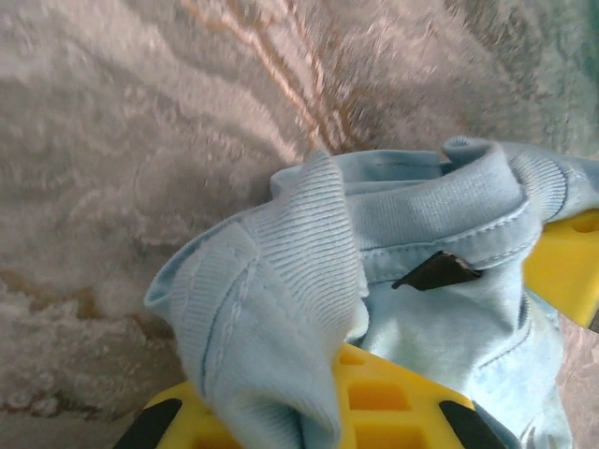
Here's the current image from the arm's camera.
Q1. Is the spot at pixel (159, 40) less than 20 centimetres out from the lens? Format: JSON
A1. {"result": true}

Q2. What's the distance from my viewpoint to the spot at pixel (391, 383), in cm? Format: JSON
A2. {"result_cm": 7.0}

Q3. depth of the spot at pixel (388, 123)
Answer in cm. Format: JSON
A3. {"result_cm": 13.1}

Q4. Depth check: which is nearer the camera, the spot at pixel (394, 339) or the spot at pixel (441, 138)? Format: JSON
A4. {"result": "spot at pixel (394, 339)"}

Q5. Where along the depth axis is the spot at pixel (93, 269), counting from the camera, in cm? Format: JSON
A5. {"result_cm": 7.3}

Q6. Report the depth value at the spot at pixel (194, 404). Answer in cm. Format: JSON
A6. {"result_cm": 6.2}

